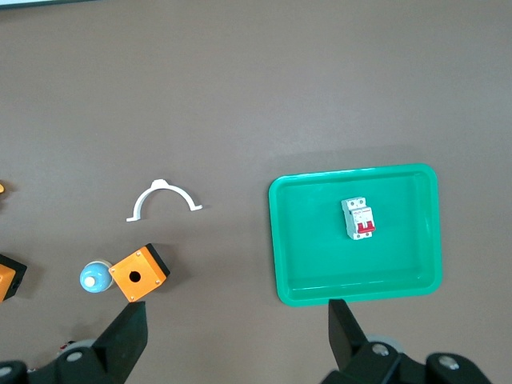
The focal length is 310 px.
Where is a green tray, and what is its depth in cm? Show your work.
Pixel: (352, 171)
Edges: (272, 243), (440, 227)
Span in the image = sqrt((440 - 272)^2 + (243 - 227)^2) = 169 px
Real span: about 32.9 cm
Distance from the camera = focal length * real span / span in the image = 310 * 32.9 / 169 = 60.3 cm
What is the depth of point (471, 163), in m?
0.624
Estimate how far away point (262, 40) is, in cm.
60.7
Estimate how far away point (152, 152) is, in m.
0.621
